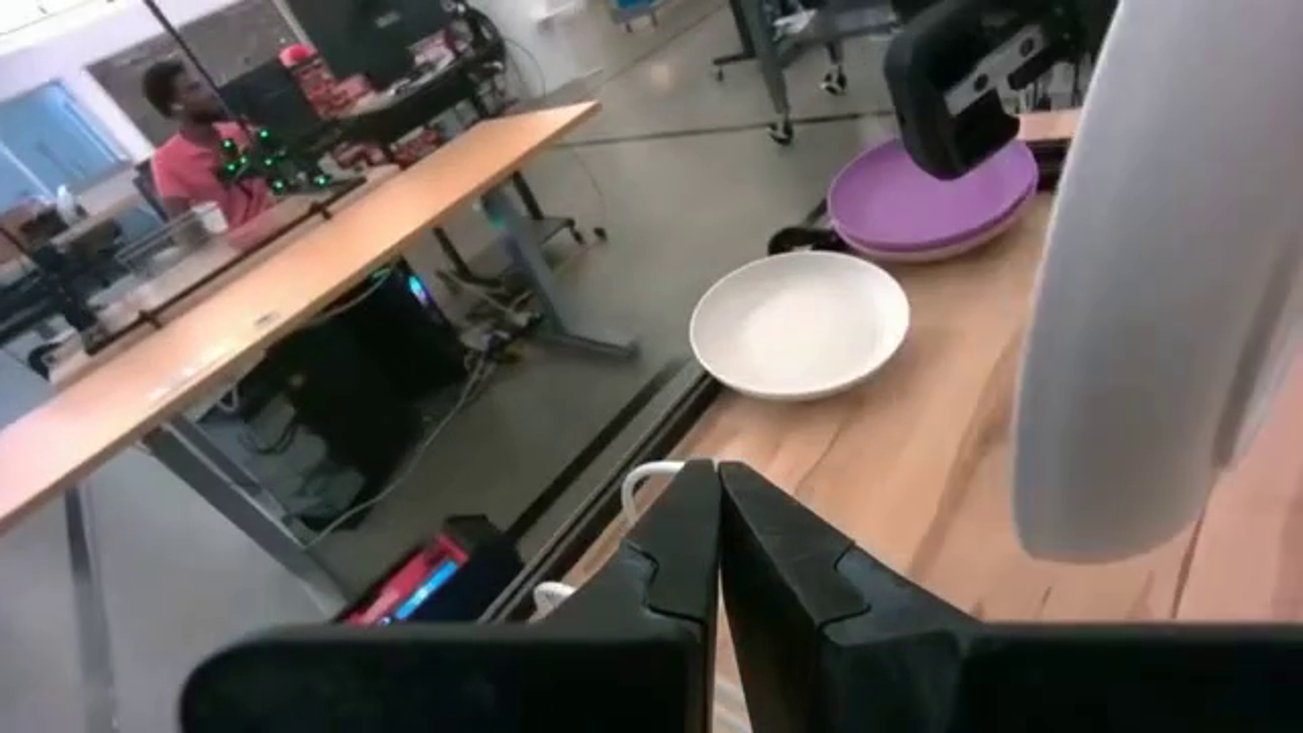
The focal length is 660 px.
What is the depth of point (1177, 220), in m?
0.095
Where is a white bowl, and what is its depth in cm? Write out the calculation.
Pixel: (801, 324)
Edges: (692, 352), (907, 298)
Apparent span = sqrt((907 - 692)^2 + (352 - 298)^2) = 222 px
Real span ≈ 19.5 cm
Distance from the camera = focal length * real span / apparent span = 660 * 19.5 / 222 = 58.0 cm
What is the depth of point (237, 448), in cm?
196.2
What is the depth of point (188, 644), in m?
2.059
